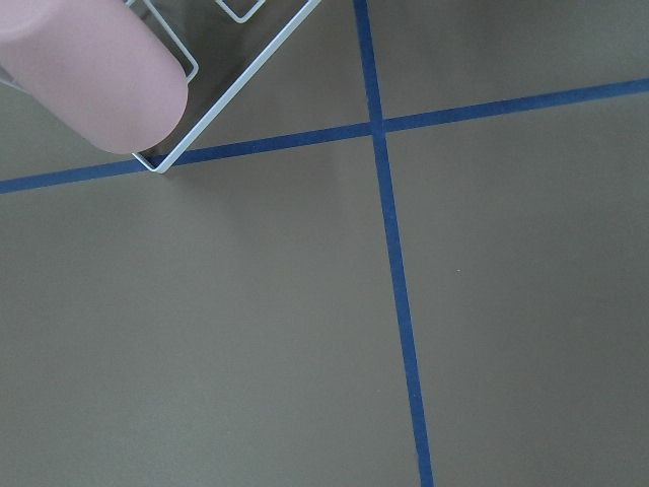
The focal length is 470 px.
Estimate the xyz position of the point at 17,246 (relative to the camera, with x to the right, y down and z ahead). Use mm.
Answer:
(-246, 0, 377)

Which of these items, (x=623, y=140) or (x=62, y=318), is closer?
(x=623, y=140)

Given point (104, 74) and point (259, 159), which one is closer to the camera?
point (104, 74)

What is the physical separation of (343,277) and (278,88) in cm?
15.2

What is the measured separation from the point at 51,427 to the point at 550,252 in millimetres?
415

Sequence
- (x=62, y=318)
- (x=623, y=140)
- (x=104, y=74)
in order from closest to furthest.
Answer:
(x=104, y=74)
(x=623, y=140)
(x=62, y=318)

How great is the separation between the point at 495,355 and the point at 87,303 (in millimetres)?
319

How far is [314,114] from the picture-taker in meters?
0.357

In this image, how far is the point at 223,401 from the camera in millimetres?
370

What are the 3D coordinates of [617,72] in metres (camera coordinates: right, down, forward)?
(0.212, -0.126, 0.341)

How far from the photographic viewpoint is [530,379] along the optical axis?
0.354 m

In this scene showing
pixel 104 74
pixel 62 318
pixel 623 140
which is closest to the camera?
pixel 104 74

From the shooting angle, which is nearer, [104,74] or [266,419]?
[104,74]

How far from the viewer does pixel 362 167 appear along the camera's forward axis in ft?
1.169

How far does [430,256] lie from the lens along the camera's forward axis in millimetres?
355

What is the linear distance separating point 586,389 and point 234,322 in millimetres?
270

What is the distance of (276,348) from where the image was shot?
36.6cm

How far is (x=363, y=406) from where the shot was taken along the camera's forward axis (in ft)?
1.191

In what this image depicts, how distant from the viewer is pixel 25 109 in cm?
37.2

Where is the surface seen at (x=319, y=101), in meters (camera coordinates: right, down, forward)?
(-0.004, -0.109, 0.356)

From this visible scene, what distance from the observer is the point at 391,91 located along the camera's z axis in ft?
1.156

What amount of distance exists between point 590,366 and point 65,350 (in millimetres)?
407

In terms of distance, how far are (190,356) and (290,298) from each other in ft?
0.302
